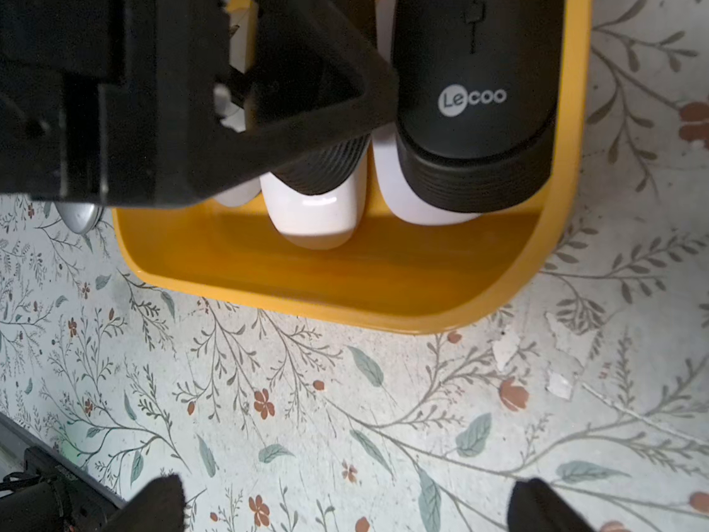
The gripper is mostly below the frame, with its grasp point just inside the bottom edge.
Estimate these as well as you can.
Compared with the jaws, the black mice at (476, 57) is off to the right.
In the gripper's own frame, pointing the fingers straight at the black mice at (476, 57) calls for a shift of 3.9 centimetres to the right and 8.1 centimetres up.
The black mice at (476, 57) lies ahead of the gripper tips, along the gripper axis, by 8.7 centimetres.
